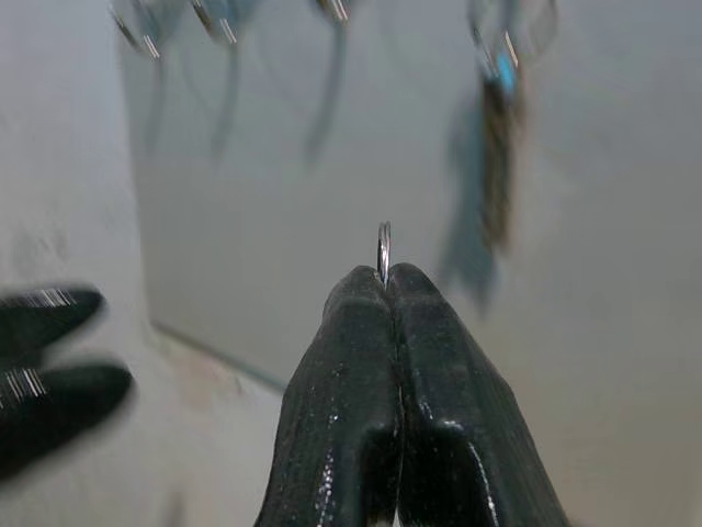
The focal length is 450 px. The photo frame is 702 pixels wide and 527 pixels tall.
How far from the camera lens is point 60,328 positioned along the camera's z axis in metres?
0.154

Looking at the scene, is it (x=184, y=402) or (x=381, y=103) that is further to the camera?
(x=184, y=402)

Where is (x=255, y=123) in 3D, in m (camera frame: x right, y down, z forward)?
(-0.044, -0.062, 0.202)

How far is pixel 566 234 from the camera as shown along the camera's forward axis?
0.425ft

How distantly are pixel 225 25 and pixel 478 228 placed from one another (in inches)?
5.88

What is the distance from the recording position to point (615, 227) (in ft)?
0.399

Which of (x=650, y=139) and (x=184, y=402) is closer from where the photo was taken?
(x=650, y=139)

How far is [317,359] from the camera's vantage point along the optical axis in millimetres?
66

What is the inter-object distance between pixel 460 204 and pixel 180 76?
0.170 meters

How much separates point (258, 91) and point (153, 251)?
0.151 metres

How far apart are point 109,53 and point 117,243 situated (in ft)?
0.429

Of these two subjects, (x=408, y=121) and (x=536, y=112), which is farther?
(x=408, y=121)

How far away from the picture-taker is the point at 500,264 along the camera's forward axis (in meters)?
0.144

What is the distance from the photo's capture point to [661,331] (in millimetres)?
120

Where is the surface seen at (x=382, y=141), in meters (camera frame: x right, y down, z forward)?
(0.011, -0.043, 0.162)

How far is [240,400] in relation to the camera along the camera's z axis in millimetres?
267

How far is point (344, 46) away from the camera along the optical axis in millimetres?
164

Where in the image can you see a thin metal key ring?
(385,251)
